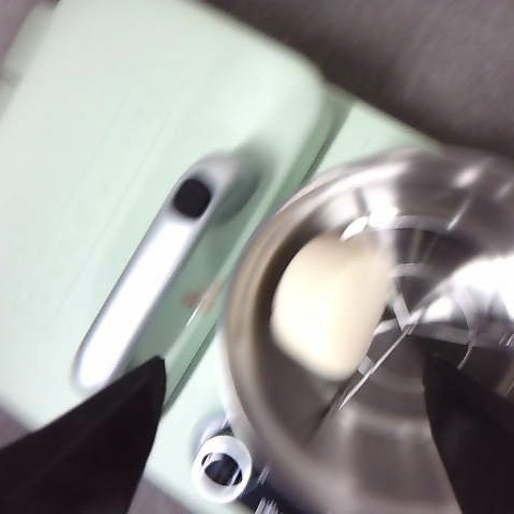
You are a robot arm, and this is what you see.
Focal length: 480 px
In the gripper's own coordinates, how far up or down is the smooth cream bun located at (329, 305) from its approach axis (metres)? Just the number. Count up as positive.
-0.021
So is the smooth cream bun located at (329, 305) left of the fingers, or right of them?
right
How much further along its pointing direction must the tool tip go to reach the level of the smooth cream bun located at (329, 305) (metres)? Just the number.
0.077
